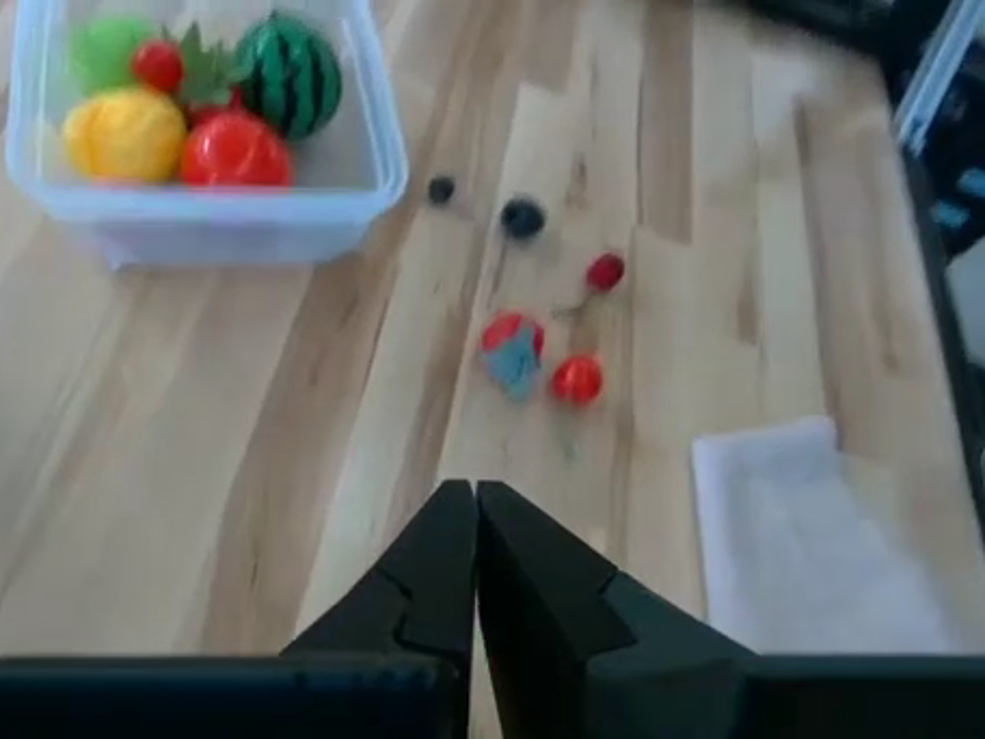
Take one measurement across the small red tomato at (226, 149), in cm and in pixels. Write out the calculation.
True size: about 4.9 cm
Opposite edges: (184, 149), (286, 149)
Size in the image = 286 - 184 = 102 px
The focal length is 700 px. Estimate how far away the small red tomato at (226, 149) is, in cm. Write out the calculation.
Distance = focal length * true size / size in the image = 700 * 4.9 / 102 = 33.6 cm
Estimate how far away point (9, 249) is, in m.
0.331
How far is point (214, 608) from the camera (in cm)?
28.1
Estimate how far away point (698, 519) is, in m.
0.357
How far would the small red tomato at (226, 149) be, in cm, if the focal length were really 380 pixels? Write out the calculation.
Distance = focal length * true size / size in the image = 380 * 4.9 / 102 = 18.3 cm
